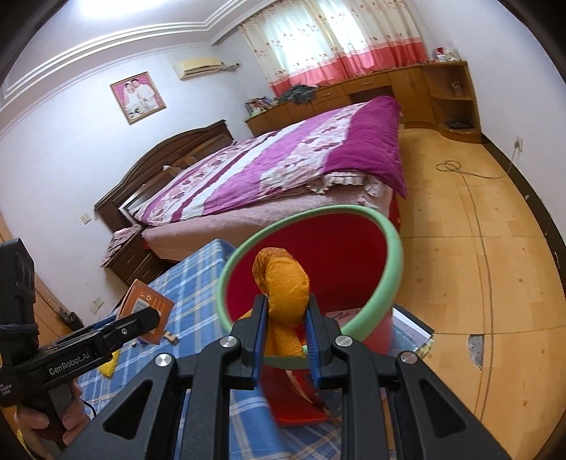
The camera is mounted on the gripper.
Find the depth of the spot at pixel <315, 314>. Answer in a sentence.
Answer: From the lens, the spot at pixel <315, 314> is about 100 mm away.
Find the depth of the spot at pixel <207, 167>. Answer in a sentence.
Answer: From the lens, the spot at pixel <207, 167> is about 2042 mm away.
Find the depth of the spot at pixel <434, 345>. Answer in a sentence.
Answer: From the lens, the spot at pixel <434, 345> is about 539 mm away.
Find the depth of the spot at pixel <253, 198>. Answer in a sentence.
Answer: From the lens, the spot at pixel <253, 198> is about 830 mm away.
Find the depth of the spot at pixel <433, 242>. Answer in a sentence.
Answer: From the lens, the spot at pixel <433, 242> is about 848 mm away.
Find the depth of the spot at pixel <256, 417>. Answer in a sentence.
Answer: From the lens, the spot at pixel <256, 417> is about 165 mm away.
